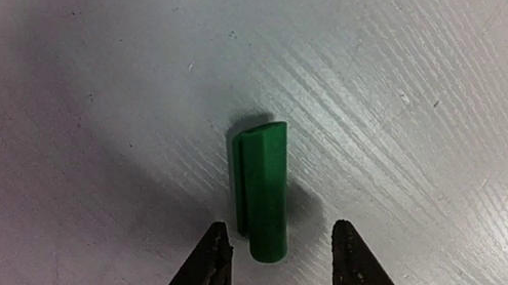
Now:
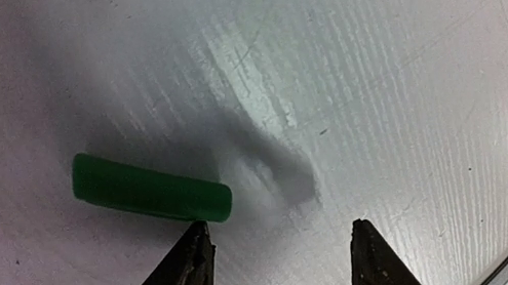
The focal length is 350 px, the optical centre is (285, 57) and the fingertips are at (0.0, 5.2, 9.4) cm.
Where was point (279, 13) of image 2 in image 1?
[373, 10]
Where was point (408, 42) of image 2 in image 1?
[485, 6]
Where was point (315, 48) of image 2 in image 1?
[410, 32]
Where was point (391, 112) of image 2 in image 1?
[488, 72]
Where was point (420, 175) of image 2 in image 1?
out of view
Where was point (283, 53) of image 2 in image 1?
[386, 43]
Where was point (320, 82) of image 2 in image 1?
[422, 60]
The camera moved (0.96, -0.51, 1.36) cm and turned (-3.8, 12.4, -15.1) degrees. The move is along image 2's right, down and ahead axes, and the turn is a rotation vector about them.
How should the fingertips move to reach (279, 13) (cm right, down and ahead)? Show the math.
Same point in image 1: (373, 10)
Lens distortion: too large to triangulate
Depth by eye ≈ 9.3 cm
Right of the camera = (x − centre x) × depth ÷ focal length = (279 − 285) × 9.3 ÷ 350 = -0.2 cm
Down from the camera = (y − centre y) × depth ÷ focal length = (13 − 57) × 9.3 ÷ 350 = -1.2 cm
From the fingertips = (right, down, depth) − fingertips = (-0.2, -1.2, 9.3) − (0.0, 5.2, 9.4) = (-0.2, -6.4, -0.1) cm
Between the fingers? no
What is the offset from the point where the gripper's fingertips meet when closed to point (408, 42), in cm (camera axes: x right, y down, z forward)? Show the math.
Same point in image 1: (485, 6)
Lens distortion: too large to triangulate
Depth by eye ≈ 11.1 cm
Right of the camera ≈ 4.1 cm
Down from the camera ≈ -0.5 cm
From the fingertips = (right, down, depth) − fingertips = (4.1, -0.5, 11.1) − (0.0, 5.2, 9.4) = (4.1, -5.7, 1.7) cm
Between the fingers? no
